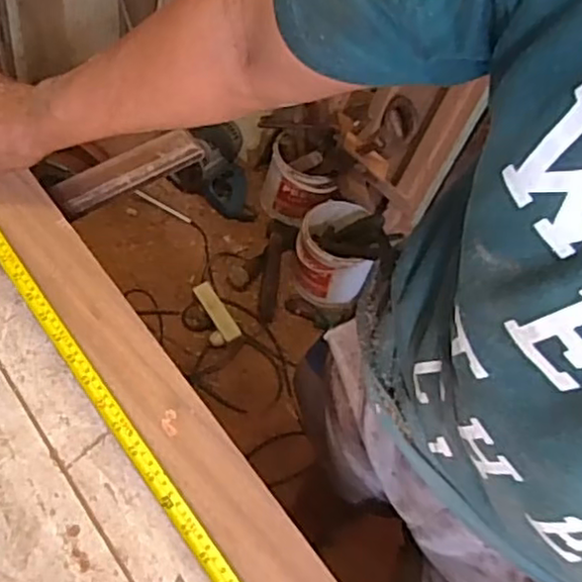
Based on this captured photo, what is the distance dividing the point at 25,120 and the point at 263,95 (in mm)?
250

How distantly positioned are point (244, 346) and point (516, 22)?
1.30m

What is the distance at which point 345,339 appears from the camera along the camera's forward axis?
661 mm

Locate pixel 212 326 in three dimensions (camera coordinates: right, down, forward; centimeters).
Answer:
(-19.5, 7.9, 151.9)

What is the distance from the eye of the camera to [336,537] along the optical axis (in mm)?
1347

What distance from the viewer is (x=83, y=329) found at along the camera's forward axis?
0.58 metres

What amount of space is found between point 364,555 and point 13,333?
950 mm

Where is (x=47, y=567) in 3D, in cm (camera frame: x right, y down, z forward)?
(-21.6, 24.1, 55.4)

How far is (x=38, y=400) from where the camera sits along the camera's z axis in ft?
2.01

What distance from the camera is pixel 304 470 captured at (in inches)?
54.02

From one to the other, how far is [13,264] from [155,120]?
232mm

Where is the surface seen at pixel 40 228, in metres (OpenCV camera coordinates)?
(-0.255, -0.064, 0.621)

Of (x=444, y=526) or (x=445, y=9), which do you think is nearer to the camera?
(x=445, y=9)

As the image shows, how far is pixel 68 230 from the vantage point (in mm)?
625

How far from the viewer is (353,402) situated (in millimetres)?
674

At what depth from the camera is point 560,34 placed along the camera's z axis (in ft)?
0.75

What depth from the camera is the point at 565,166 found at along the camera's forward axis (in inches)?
9.65

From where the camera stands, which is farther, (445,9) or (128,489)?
(128,489)

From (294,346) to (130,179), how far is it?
89.6 cm

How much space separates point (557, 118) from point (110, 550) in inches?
19.96
